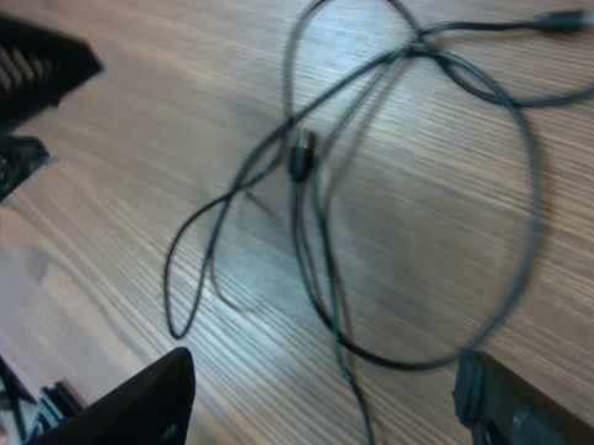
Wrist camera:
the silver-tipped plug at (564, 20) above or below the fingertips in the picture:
above
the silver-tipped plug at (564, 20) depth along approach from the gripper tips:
0.130 m
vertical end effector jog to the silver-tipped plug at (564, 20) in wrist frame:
up: 0.079 m
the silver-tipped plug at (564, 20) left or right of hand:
right
